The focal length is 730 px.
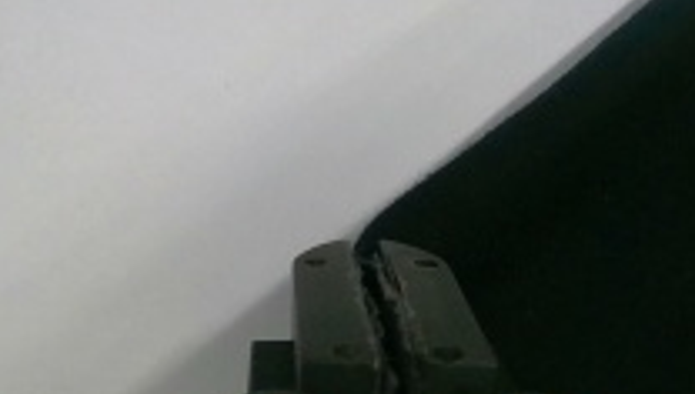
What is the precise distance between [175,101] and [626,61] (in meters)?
0.116

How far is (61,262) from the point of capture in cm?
16.7

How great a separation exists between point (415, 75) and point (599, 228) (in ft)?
0.198

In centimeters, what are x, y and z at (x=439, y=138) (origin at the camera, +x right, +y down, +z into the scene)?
(2.2, -1.4, 18.3)

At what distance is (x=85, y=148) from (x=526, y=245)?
11.1 centimetres

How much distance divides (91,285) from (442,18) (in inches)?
4.58

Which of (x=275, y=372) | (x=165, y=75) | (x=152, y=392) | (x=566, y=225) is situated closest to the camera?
(x=275, y=372)

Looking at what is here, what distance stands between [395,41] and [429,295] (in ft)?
0.386

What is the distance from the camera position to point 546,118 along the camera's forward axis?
0.597 feet

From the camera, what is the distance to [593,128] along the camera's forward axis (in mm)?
181

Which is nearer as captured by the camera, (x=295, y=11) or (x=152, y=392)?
(x=152, y=392)

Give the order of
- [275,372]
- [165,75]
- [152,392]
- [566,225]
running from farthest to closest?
1. [165,75]
2. [566,225]
3. [152,392]
4. [275,372]

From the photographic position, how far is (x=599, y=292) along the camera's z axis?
0.166 metres

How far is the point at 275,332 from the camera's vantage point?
0.516 ft

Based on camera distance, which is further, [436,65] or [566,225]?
[436,65]

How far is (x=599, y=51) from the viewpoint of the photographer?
0.634 feet

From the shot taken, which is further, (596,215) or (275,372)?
(596,215)

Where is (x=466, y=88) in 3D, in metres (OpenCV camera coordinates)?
(0.030, -0.027, 0.191)

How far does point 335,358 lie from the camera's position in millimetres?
80

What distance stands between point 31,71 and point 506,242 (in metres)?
0.134

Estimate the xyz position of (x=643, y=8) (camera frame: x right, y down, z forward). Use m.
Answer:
(0.078, -0.049, 0.201)

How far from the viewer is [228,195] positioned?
176 millimetres

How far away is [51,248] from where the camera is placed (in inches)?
6.66
